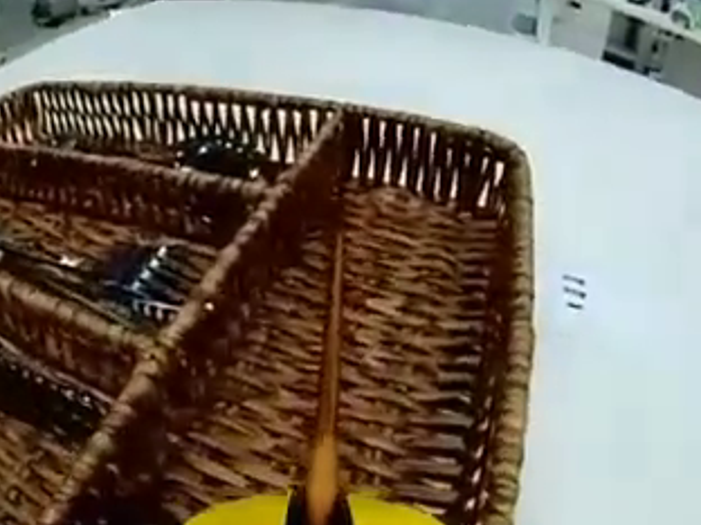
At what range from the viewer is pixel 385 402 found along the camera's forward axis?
0.166 metres

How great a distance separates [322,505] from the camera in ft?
0.369

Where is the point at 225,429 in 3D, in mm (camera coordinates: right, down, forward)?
(-42, 58, 152)

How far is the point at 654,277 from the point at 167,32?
623 millimetres

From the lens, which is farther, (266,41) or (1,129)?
(266,41)

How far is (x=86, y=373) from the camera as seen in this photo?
5.81 inches

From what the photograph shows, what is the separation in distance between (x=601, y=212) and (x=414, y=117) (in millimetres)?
150

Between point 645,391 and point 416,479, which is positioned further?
point 645,391

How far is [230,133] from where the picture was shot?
0.268 m

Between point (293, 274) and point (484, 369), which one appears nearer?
point (484, 369)

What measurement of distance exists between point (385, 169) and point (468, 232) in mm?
57

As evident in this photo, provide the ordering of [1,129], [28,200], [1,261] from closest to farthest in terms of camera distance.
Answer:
[1,261] < [28,200] < [1,129]

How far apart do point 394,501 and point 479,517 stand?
0.153 feet

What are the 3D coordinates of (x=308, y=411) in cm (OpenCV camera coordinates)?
(-1.4, 5.2, 16.0)

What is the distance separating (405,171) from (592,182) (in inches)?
6.37

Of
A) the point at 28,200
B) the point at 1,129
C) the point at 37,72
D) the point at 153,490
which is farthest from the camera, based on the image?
the point at 37,72

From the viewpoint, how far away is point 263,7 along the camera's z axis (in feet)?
2.230

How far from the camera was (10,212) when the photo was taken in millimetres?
234

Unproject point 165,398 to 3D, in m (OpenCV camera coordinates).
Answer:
(-0.053, 0.039, 0.126)

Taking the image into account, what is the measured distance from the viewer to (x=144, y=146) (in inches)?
11.19

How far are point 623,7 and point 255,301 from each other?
2.762 m

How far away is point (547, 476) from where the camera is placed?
0.152 meters

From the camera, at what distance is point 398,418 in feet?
0.525
